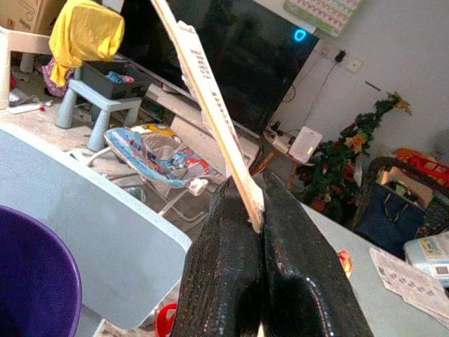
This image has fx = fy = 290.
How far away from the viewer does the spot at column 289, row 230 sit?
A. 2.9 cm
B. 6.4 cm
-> B
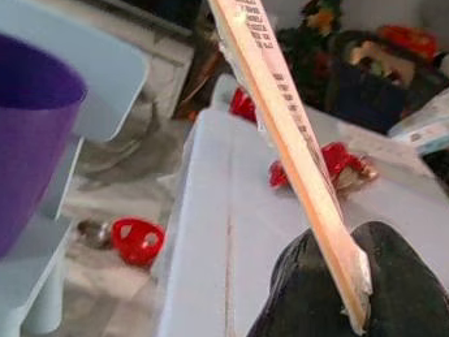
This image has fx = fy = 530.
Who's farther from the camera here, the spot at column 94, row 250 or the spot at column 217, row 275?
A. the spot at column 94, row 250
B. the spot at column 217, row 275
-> A
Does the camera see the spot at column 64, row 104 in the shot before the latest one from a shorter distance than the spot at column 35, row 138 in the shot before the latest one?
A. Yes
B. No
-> B
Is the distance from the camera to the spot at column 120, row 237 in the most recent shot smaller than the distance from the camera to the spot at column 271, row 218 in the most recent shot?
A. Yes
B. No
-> B
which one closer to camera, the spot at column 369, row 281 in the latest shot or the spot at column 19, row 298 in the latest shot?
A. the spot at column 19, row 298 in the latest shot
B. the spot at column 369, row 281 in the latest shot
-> B
